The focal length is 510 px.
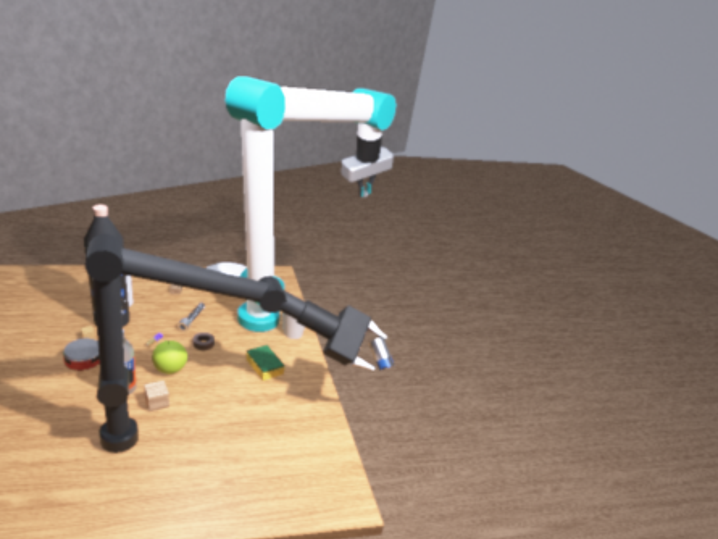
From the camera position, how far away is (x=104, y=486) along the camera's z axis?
827 millimetres

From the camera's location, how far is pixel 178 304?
1370mm

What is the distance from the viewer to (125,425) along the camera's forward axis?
2.918 ft

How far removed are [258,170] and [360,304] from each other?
6.031 feet

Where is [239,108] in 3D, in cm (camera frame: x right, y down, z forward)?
(-24.8, -33.0, 104.1)

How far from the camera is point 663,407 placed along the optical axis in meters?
2.484

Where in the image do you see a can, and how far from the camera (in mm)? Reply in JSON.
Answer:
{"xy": [81, 354], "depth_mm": 1067}

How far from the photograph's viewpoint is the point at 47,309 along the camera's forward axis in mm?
1250

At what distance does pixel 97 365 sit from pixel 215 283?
44.6cm

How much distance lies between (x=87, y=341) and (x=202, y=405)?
1.074 feet

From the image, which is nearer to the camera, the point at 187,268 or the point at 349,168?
the point at 187,268

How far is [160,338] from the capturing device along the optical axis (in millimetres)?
1211

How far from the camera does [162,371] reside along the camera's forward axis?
42.76 inches

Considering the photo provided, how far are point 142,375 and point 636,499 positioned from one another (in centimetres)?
183.1

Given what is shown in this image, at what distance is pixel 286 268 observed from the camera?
1.657 m

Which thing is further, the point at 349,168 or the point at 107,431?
the point at 349,168

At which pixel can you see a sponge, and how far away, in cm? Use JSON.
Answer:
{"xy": [265, 362], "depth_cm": 116.1}

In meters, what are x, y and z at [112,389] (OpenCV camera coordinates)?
(-0.428, 0.208, 0.829)
